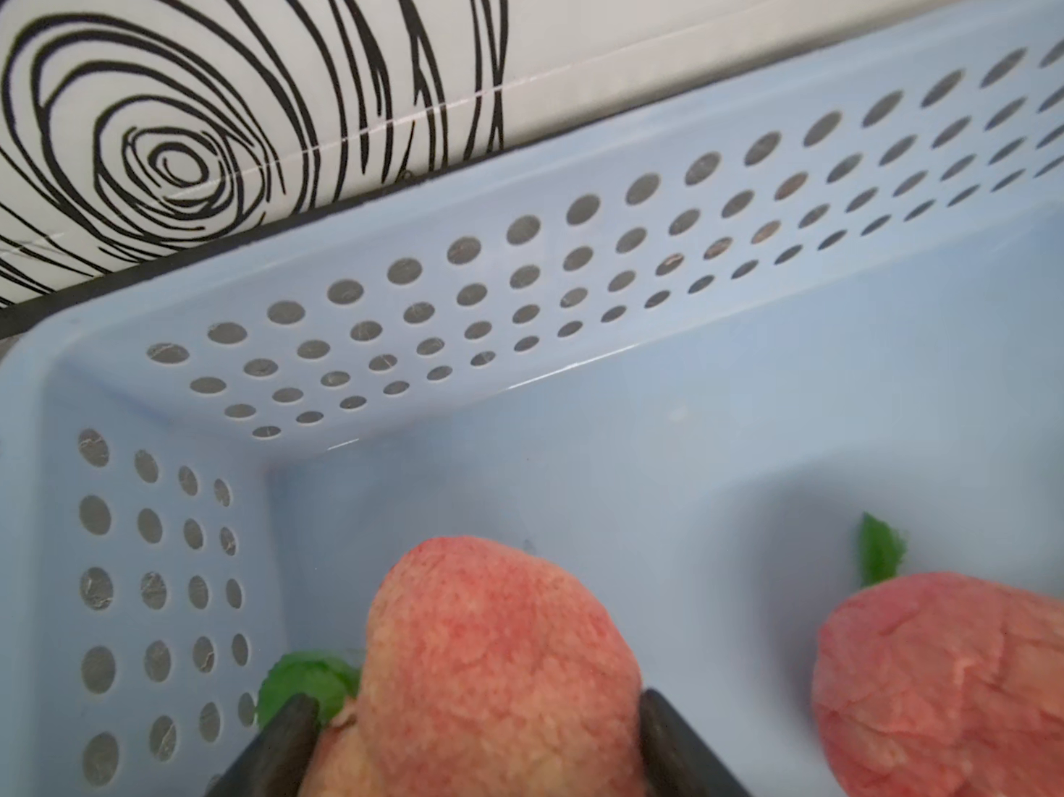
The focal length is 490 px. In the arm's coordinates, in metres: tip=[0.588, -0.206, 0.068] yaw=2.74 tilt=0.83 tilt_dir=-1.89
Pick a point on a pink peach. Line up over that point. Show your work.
Pink peach: at (487, 616)
Going straight down, the gripper lands at: (470, 712)
Error right in the picture ≈ 0.004 m
Error up in the picture ≈ 0.016 m
Picture right, in the arm's axes = (cos(yaw), sin(yaw)) = (cos(2.74), sin(2.74)) = (-0.920, 0.391)
Picture up, in the arm's axes = (-sin(yaw), cos(yaw)) = (-0.391, -0.920)
Move = error right · picture right + error up · picture up = 0.004 · (-0.920, 0.391) + 0.016 · (-0.391, -0.920) = (-0.010, -0.013) m
Target = tip + move = (0.588, -0.206) + (-0.010, -0.013) = (0.578, -0.219) m
Length of the move = √((-0.010)² + (-0.013)²) = 0.016 m
Already lined up (within 0.02 m)? 0.016 < 0.02, so yes
